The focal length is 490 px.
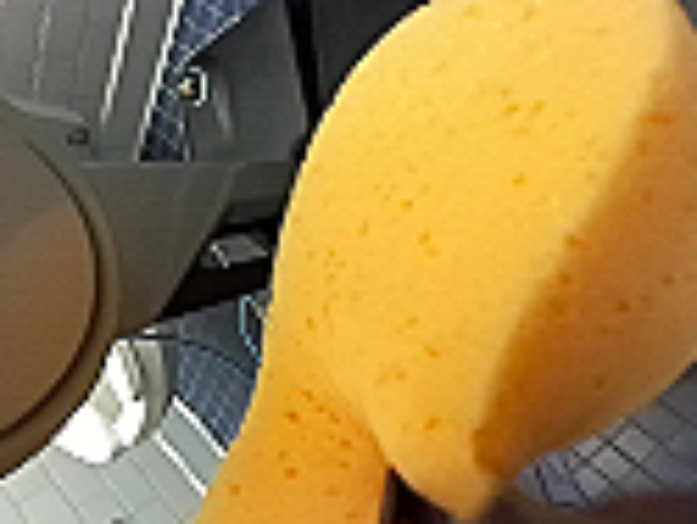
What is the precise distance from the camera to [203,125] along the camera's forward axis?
27.14 inches

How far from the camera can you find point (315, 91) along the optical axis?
1.966ft

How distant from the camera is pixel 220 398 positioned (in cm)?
117.7

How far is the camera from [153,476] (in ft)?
3.795

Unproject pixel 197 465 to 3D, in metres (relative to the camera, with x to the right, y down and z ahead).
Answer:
(-0.371, 0.503, 1.199)

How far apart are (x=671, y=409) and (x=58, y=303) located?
65.8 cm

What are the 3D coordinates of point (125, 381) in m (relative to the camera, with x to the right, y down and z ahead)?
(-0.314, 0.169, 0.688)

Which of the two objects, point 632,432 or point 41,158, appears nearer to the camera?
point 41,158

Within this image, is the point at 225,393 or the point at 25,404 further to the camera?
the point at 225,393

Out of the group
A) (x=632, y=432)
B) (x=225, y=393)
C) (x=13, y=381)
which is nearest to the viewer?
(x=13, y=381)

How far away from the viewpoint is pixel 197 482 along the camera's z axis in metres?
1.176

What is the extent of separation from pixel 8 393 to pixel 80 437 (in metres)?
0.740

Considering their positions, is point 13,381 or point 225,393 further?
point 225,393

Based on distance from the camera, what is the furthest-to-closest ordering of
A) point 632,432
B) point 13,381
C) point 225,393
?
point 225,393 > point 632,432 > point 13,381

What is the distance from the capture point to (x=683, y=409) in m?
0.567

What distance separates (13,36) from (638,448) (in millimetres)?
1204

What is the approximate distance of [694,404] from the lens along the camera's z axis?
55.9 cm

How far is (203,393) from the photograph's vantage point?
1.208m

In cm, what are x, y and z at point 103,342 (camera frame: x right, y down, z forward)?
(-8.4, 2.8, 16.6)

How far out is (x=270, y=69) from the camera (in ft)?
2.001

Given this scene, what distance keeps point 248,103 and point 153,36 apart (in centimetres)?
62.3

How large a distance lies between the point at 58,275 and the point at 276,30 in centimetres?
52.9
